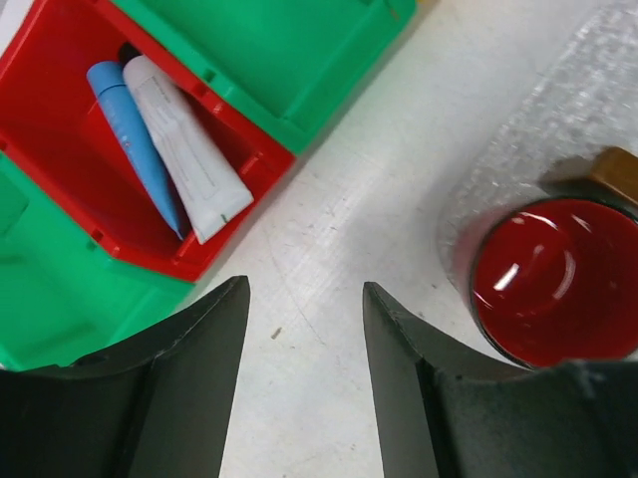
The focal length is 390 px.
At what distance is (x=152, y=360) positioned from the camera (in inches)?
2.83

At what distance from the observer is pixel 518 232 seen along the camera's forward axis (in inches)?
10.23

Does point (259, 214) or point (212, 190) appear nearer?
point (212, 190)

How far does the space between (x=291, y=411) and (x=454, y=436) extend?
0.29 metres

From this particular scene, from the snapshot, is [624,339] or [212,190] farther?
[212,190]

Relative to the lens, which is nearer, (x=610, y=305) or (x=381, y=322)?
(x=381, y=322)

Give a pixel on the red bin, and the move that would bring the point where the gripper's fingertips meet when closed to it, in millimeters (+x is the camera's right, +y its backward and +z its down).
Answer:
[60, 100], offset (-186, -139, -124)

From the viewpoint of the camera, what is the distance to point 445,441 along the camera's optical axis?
0.06 m

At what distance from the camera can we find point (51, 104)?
0.29 m

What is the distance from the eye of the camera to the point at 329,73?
24.1 centimetres

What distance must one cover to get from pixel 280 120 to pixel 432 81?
0.11 metres

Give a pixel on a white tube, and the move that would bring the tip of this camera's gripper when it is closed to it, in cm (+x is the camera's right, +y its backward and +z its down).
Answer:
[184,149], offset (-8.3, -11.0, -7.9)

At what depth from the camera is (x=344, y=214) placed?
0.965 feet

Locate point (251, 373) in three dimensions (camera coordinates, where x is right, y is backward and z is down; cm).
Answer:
(-5.4, -32.3, 10.8)

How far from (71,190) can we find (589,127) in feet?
1.13

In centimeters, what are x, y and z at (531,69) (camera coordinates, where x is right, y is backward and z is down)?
(14.3, -25.8, -11.6)

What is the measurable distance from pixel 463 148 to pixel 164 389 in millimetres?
256

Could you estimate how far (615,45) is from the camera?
24.6 cm

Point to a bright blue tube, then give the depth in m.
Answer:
(131, 139), 0.281 m

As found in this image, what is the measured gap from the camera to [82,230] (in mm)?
250
